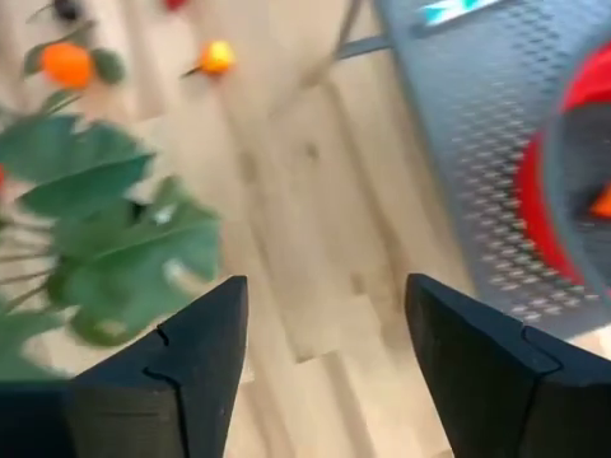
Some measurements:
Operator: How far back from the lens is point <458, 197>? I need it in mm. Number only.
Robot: 300
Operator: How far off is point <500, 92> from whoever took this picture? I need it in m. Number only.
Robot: 0.31
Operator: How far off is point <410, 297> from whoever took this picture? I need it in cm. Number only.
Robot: 10
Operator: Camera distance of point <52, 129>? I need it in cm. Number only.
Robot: 21
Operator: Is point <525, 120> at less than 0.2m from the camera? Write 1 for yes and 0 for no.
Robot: 0
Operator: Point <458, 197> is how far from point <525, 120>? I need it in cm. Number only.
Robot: 8
